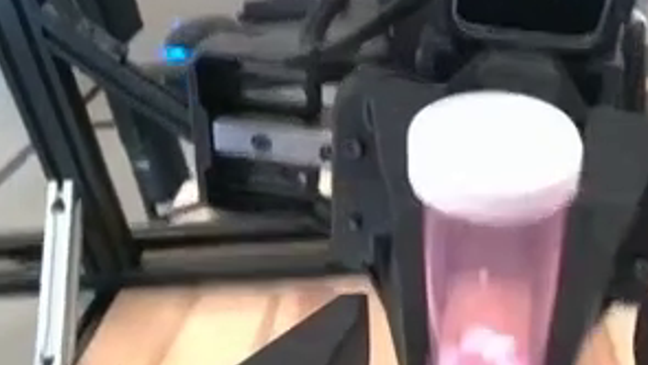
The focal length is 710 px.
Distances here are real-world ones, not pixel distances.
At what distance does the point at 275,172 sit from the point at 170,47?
2.460ft

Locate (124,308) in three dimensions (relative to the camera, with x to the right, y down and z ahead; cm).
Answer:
(-16.1, 10.5, 61.3)

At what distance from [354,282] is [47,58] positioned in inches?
11.07

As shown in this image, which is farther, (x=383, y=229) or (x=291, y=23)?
(x=291, y=23)

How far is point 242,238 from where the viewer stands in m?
0.64

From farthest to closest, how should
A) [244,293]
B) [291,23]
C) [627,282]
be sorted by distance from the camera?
[291,23], [244,293], [627,282]

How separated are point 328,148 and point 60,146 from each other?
0.41 meters

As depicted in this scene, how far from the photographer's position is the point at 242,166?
0.22m

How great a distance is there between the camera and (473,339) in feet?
0.39

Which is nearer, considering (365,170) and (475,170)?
(475,170)

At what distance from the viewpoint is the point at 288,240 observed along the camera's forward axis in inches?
24.79

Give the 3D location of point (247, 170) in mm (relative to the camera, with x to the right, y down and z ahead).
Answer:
(-22, -4, 222)

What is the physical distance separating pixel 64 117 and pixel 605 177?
18.71 inches

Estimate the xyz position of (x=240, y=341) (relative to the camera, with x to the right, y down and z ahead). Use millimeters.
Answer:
(-61, 121, 549)

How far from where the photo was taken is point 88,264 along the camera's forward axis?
2.046 feet

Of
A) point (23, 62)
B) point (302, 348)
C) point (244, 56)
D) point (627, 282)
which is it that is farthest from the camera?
point (23, 62)

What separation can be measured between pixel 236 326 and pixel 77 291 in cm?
12.3

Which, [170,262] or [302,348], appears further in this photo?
[170,262]

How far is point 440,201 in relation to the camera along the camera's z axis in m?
0.10

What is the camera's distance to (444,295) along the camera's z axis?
0.383ft

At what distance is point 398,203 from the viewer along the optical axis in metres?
0.17

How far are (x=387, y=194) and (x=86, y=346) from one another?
45.9 cm

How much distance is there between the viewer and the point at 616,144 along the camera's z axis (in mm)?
166
